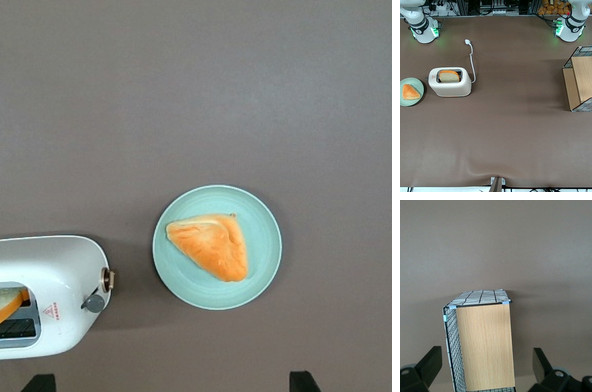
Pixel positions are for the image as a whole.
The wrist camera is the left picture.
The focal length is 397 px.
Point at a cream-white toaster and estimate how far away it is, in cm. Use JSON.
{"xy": [23, 269], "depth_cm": 48.6}
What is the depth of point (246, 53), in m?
0.576
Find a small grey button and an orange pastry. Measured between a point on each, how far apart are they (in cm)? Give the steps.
Small grey button: pixel (92, 303), depth ~ 50.7 cm
Orange pastry: pixel (212, 246), depth ~ 58.9 cm
Difference across the image ~ 17.1 cm
Depth difference = 58.9 - 50.7 = 8.2 cm
Total distance = sqrt(difference across the image**2 + depth difference**2) = sqrt(17.1**2 + 8.2**2) = 19.0 cm
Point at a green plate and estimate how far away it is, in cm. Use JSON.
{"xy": [263, 280], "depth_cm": 62.9}
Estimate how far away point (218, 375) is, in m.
0.688
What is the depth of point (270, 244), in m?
0.622
